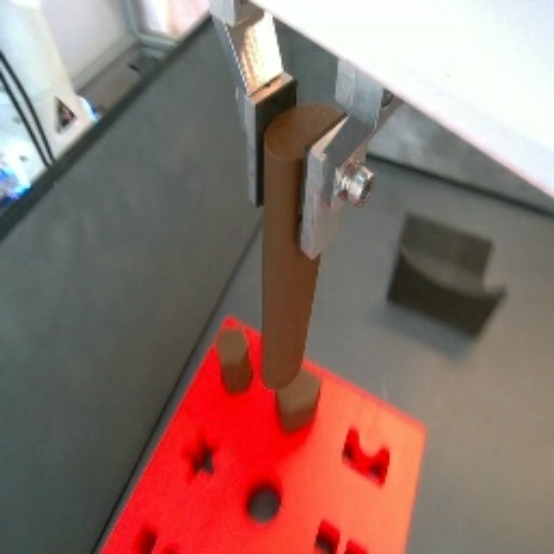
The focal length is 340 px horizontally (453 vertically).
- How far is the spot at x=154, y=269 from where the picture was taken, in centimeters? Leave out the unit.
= 41.0
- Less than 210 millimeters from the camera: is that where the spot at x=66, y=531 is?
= No
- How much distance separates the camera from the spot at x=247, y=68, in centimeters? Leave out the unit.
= 11.9
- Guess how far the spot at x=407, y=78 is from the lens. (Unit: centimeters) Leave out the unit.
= 7.2
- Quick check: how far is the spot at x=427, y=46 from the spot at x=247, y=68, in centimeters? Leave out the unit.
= 6.7
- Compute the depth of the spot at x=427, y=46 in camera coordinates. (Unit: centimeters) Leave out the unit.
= 6.9
